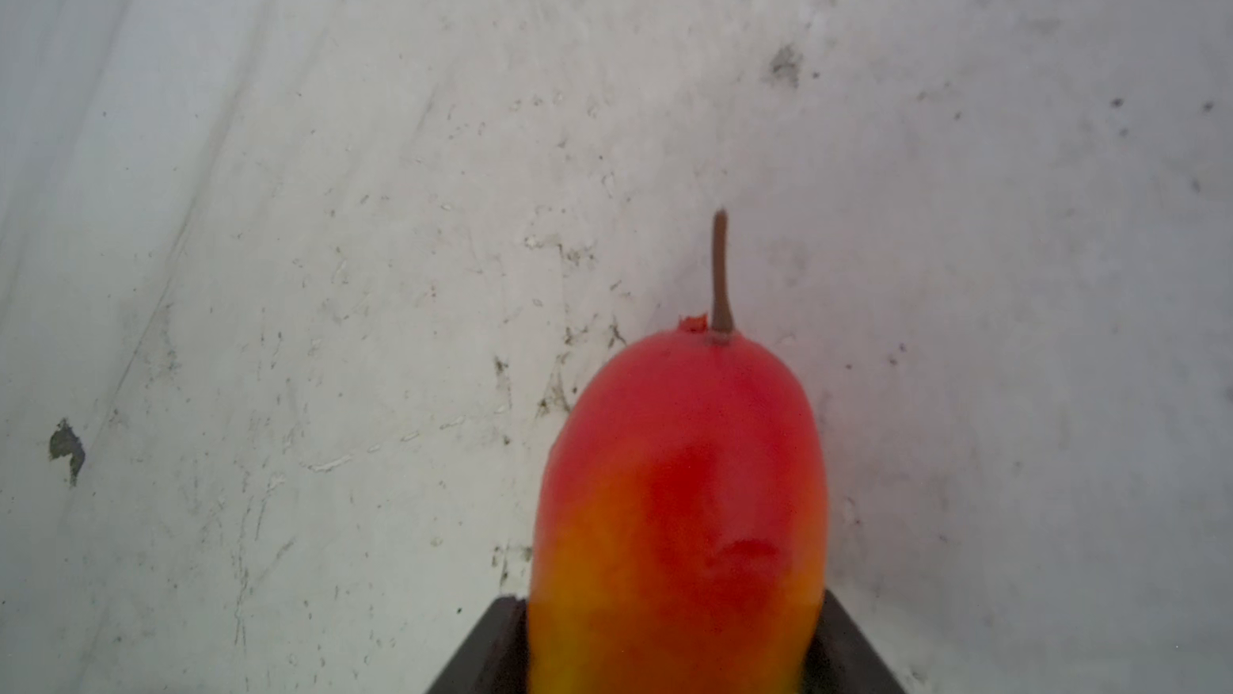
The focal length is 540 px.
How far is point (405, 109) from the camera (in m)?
0.154
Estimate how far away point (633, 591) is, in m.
0.072
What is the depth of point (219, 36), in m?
0.190
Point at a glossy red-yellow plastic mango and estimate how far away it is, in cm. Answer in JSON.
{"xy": [683, 501], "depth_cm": 7.3}
